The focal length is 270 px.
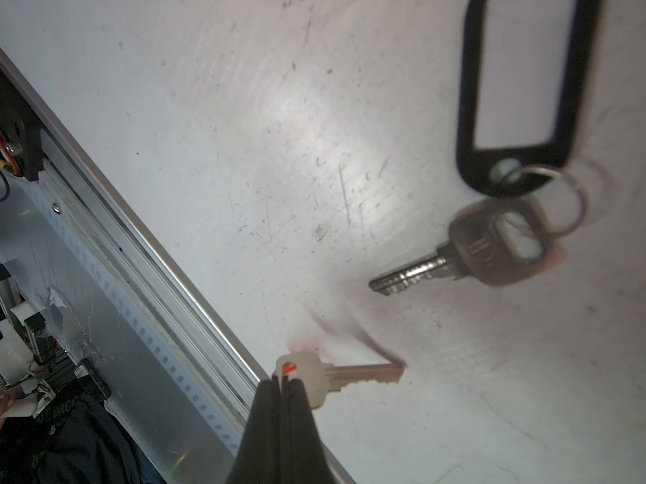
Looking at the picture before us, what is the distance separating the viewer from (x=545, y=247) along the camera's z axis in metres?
0.08

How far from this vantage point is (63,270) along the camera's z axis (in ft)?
0.92

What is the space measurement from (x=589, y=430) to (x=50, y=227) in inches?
15.65

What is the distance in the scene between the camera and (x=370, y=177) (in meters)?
0.09

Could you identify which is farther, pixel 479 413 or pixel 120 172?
pixel 120 172

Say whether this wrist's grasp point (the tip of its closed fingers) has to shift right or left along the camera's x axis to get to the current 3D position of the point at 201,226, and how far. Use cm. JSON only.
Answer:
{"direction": "left", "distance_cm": 5.5}

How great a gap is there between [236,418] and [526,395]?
0.671 feet

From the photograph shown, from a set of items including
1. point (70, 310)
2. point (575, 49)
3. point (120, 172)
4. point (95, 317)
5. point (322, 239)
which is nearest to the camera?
point (575, 49)

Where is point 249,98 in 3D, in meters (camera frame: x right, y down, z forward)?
(-0.028, -0.050, 0.099)

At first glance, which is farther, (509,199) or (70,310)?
(70,310)

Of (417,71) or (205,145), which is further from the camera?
(205,145)

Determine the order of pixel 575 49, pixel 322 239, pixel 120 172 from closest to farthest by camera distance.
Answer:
pixel 575 49, pixel 322 239, pixel 120 172

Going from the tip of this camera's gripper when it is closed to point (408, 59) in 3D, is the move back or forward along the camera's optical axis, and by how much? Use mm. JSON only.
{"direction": "back", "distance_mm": 19}

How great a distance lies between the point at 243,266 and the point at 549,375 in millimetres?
124

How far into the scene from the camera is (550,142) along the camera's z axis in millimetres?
71

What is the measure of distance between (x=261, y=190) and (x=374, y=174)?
49mm

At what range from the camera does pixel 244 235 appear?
13.0 cm

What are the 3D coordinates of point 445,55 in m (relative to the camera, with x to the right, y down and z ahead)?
(0.030, -0.043, 0.072)

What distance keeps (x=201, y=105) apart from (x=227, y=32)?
0.03m

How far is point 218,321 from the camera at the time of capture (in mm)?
175

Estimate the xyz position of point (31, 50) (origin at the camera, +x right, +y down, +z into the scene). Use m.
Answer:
(-0.182, -0.112, 0.145)

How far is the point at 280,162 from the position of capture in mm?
105

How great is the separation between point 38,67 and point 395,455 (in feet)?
0.99

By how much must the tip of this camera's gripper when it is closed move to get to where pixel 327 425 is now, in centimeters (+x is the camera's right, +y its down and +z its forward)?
(1.4, 5.3, 7.1)

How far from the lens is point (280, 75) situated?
3.56 inches

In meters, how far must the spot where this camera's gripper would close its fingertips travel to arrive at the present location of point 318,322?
0.04

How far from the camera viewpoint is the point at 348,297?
0.12 meters
